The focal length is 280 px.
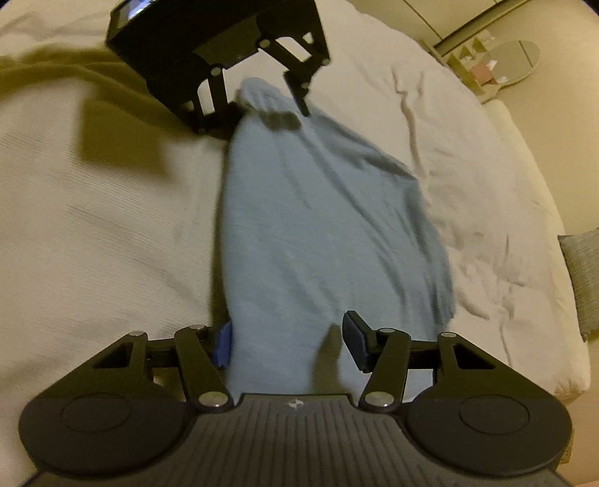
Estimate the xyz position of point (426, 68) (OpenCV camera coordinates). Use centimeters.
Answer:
(36.4, -54.3, 60.9)

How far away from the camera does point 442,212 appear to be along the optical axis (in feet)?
1.282

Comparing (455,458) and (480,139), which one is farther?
(480,139)

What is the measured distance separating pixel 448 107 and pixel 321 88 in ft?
1.392

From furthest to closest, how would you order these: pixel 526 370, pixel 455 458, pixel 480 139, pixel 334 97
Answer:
pixel 480 139, pixel 526 370, pixel 334 97, pixel 455 458

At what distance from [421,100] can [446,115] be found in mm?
66

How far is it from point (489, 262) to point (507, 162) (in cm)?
47.3

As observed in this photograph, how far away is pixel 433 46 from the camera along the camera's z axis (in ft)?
4.772

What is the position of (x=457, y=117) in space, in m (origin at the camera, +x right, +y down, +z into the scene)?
(0.364, -0.322, 0.511)

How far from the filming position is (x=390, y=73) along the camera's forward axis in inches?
19.21

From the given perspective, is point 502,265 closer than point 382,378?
No

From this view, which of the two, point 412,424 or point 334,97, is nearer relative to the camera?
point 412,424

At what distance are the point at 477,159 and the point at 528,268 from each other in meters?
0.358

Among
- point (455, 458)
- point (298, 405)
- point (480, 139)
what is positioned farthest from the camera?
point (480, 139)

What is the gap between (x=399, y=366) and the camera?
0.234ft

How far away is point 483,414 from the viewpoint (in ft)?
0.146

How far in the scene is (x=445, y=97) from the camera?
0.538 metres

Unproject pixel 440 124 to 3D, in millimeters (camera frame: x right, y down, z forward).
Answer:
(285, -268, 468)

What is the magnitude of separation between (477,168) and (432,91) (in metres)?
0.235

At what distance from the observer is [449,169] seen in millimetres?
419

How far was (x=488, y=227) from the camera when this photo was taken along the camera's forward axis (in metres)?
0.418

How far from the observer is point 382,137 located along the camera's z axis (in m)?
0.337
